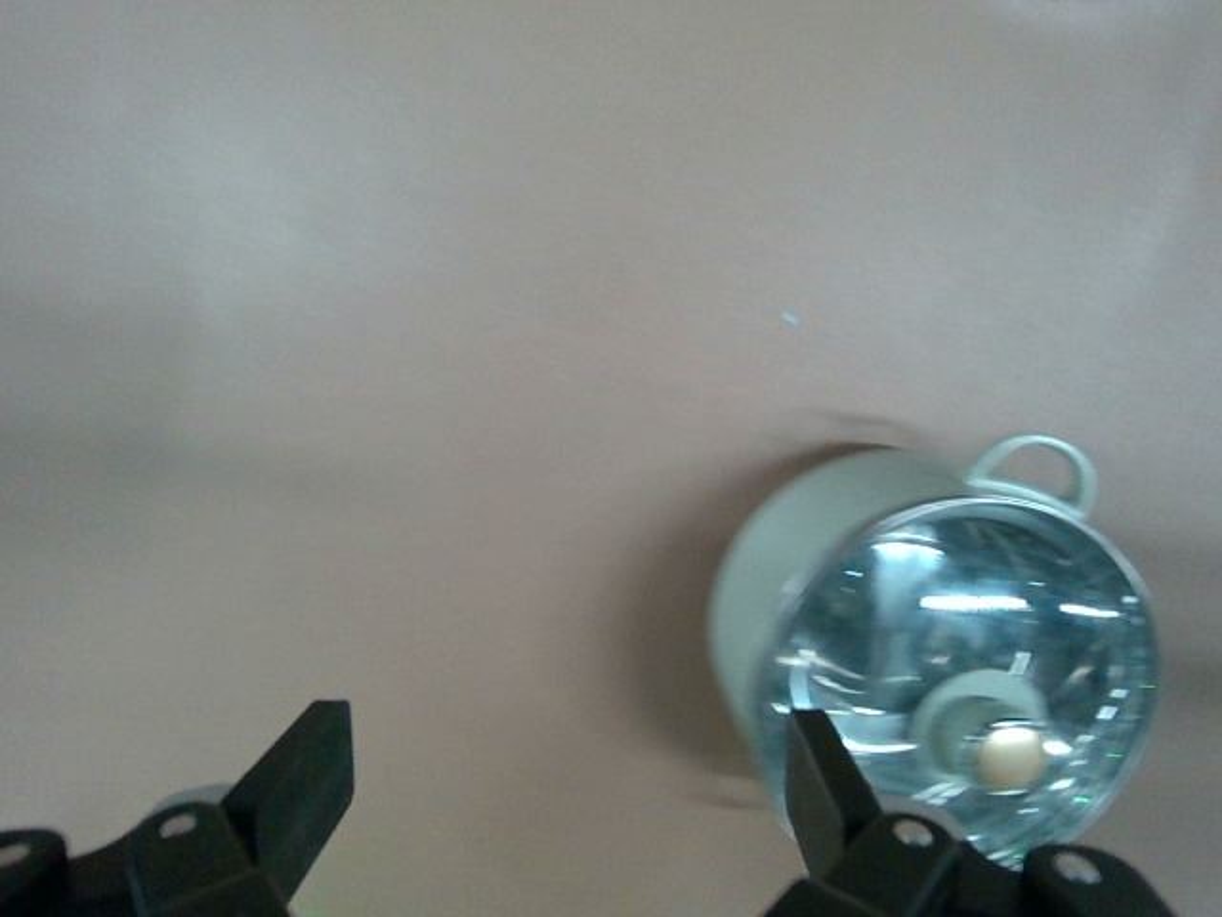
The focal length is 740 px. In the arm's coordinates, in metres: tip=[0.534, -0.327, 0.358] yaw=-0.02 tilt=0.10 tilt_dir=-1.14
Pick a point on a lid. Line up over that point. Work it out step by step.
Lid: pixel (1020, 658)
Spot straight below the gripper: (579, 463)
Offset right in the picture ≈ 0.256 m
Offset up in the picture ≈ -0.101 m
Picture right, in the arm's axes = (cos(yaw), sin(yaw)) = (cos(-0.02), sin(-0.02)) = (1.000, -0.020)
Picture up, in the arm's axes = (-sin(yaw), cos(yaw)) = (0.020, 1.000)
Move = offset right * picture right + offset up * picture up = 0.256 * (1.000, -0.020) + (-0.101) * (0.020, 1.000) = (0.254, -0.106) m
Target = tip + move = (0.534, -0.327) + (0.254, -0.106) = (0.788, -0.433) m
Length of the move = sqrt(0.254^2 + (-0.106)^2) = 0.275 m
Lined up before the move (within 0.02 m)? 0.275 >= 0.02, so no
